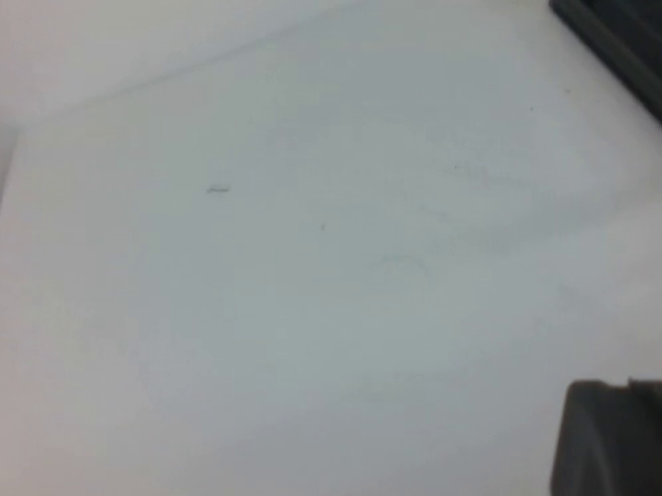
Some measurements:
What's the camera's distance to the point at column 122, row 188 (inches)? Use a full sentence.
Measured from the camera, the point at column 122, row 188 is 18.9 in away.

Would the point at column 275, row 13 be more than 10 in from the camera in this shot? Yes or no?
yes

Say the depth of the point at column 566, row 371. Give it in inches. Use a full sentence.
The estimated depth of the point at column 566, row 371 from the camera is 11.8 in.

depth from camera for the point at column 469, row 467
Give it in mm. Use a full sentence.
The depth of the point at column 469, row 467 is 282 mm.

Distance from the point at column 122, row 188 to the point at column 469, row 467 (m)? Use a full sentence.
The real-world distance between the point at column 469, row 467 and the point at column 122, row 188 is approximately 0.286 m.

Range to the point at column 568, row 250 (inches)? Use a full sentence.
The camera is separated from the point at column 568, row 250 by 13.6 in.

